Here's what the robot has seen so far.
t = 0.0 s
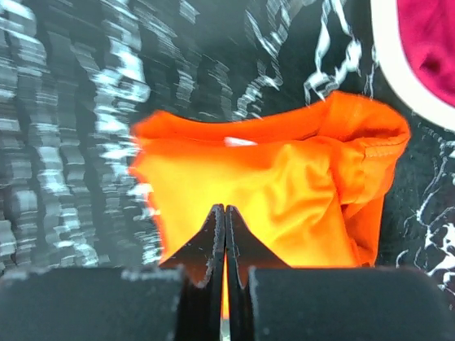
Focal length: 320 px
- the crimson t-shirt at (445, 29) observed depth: 0.235 meters
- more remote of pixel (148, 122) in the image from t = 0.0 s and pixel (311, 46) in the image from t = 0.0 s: pixel (148, 122) in the image from t = 0.0 s
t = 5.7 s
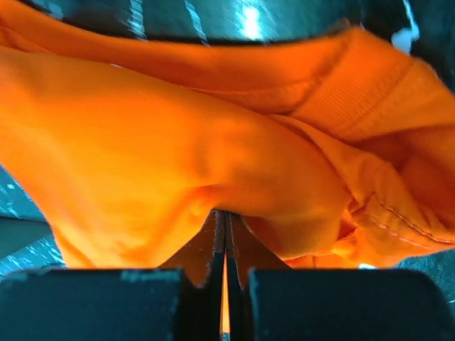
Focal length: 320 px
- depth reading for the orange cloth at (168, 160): 0.125 meters
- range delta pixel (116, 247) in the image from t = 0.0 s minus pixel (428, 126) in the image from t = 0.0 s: 0.130 meters
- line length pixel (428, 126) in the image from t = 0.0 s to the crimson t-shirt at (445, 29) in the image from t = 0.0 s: 0.075 meters
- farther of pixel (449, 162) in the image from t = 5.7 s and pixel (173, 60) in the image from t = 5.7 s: pixel (173, 60) in the image from t = 5.7 s
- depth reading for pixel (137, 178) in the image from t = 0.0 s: 0.366 meters
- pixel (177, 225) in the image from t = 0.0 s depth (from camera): 0.290 meters
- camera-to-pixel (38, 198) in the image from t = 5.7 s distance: 0.183 meters
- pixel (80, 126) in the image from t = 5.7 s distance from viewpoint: 0.128 meters
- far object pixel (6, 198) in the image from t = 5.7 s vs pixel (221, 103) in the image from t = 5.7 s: pixel (6, 198) in the image from t = 5.7 s
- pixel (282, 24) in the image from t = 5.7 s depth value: 0.113 meters
